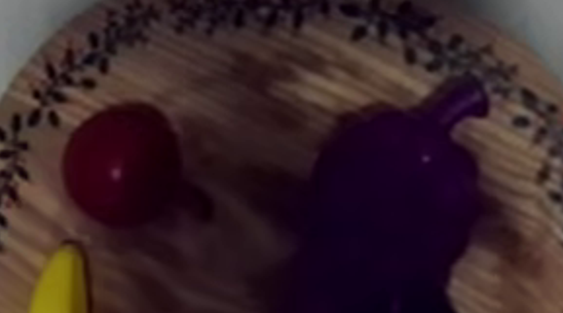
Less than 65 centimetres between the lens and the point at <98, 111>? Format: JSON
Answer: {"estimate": true}
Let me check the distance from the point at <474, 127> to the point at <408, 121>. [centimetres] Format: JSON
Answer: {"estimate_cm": 4.0}
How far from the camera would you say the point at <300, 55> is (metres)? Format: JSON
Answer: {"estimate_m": 0.302}
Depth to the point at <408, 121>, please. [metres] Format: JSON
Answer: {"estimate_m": 0.265}
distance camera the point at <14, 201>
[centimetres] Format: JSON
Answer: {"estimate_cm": 32.4}
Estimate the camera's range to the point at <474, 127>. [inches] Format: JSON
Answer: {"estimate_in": 11.4}
